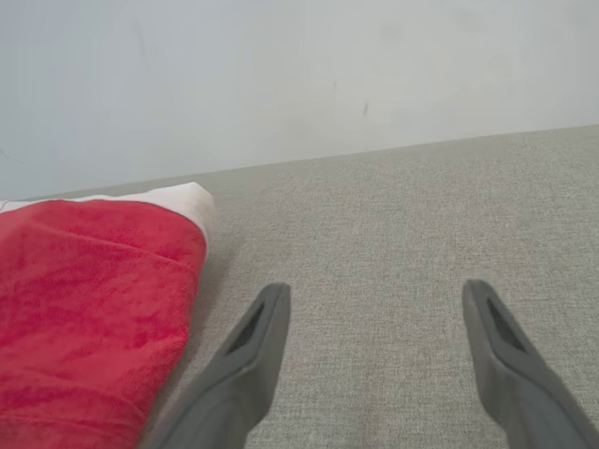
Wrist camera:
how much behind the red folded garment located at <21, 320> is the point at <77, 126>
0.508 m.

how much behind the point at <483, 302> is the point at <400, 127>
0.500 m.

how much behind the point at <320, 370> is the point at <33, 296>
0.041 m.

how much behind the point at <309, 340> is the point at <223, 47>
0.404 m.

Now find how far the point at <400, 127> is from the red folded garment located at <21, 320>.
0.486 m.

